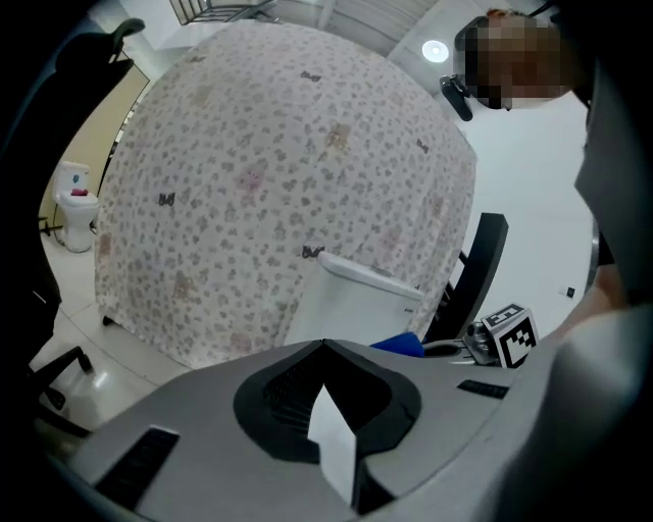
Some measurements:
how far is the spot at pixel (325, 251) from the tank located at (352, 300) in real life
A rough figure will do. 25cm
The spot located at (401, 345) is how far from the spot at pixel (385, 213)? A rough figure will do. 54cm
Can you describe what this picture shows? A wide-angle view of a room shows a large pale patterned cloth surface, a white toilet on the left, black chairs, a person with a blurred face at the upper right, and grey and black equipment in the foreground.
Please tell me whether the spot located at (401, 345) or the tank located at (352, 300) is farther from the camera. the tank
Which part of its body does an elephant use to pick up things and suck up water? An elephant uses its trunk.
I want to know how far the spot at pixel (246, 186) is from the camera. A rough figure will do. 46cm
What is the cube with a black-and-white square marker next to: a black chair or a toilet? A black chair
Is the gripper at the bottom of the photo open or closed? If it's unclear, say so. Unclear from this view
